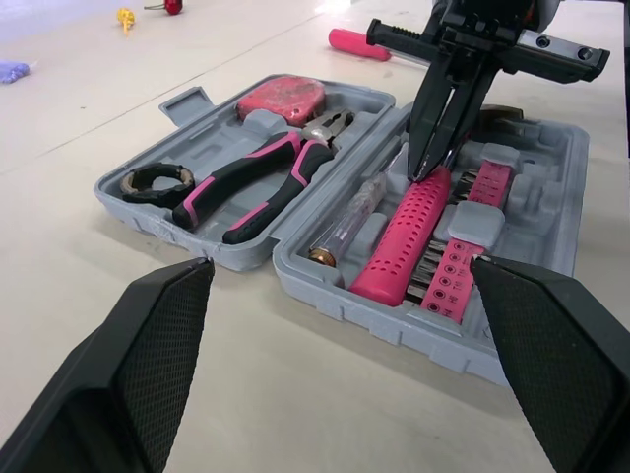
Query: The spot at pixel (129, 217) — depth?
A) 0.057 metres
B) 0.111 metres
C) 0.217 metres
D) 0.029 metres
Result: C)
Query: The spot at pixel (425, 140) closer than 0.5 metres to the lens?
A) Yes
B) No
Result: A)
